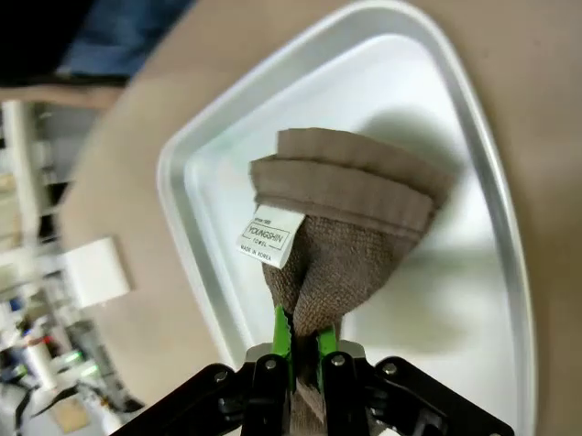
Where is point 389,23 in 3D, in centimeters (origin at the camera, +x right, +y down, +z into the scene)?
(5.9, -11.6, 17.0)

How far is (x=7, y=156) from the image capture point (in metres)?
2.68

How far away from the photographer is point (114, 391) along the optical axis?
1.77 metres

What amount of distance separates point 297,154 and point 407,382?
0.295 ft

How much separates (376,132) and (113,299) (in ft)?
2.18

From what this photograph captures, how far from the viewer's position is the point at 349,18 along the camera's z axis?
0.577 ft

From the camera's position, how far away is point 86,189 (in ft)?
1.93

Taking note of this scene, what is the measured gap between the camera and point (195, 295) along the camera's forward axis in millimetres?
400

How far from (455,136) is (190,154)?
0.25m

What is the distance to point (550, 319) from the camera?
15.5 cm

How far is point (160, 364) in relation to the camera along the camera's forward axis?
1.840ft

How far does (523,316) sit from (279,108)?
0.23 metres

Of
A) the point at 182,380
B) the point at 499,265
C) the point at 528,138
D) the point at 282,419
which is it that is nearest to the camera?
the point at 282,419

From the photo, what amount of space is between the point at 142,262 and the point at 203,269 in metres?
0.20

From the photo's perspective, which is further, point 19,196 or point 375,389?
point 19,196

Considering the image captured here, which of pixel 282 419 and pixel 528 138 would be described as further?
pixel 528 138

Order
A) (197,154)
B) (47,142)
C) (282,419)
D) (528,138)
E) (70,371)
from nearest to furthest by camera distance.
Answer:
(282,419) → (528,138) → (197,154) → (70,371) → (47,142)

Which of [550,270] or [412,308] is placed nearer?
[550,270]

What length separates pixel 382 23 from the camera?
0.17 metres

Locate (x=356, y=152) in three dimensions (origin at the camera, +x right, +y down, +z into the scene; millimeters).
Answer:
(24, -24, 119)

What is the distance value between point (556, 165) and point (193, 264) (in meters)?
0.32

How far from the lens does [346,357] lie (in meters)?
0.10

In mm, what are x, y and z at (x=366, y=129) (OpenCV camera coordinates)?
(49, -58, 211)
